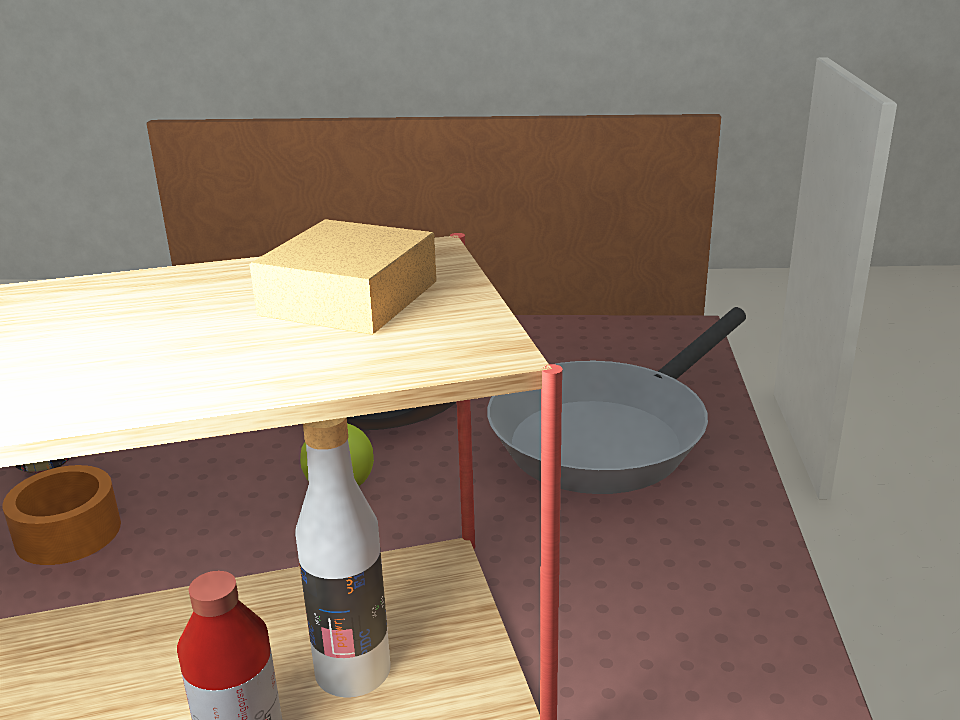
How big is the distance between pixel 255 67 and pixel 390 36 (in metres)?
0.536

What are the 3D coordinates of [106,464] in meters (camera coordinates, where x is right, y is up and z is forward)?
(-0.414, -0.116, 1.065)

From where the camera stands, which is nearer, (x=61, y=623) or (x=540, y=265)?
(x=61, y=623)

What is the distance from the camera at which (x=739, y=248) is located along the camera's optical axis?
3.966 meters

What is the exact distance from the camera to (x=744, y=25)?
3.572 meters

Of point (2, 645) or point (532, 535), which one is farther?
point (532, 535)

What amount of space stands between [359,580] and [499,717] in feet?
0.491

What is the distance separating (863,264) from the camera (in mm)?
2229

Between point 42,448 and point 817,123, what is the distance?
244.3cm

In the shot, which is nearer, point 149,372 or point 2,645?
point 149,372

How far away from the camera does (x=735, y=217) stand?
12.817 ft

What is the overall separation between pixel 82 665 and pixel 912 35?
3.699 m

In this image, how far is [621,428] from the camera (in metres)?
1.099

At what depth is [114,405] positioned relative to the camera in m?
0.537

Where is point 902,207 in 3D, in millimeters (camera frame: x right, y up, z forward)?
(1703, 615, 3872)

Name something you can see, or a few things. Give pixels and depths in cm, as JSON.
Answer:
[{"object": "bottle", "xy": [341, 569], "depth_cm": 68.2}]

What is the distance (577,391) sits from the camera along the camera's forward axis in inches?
45.57

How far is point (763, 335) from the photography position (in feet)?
11.241
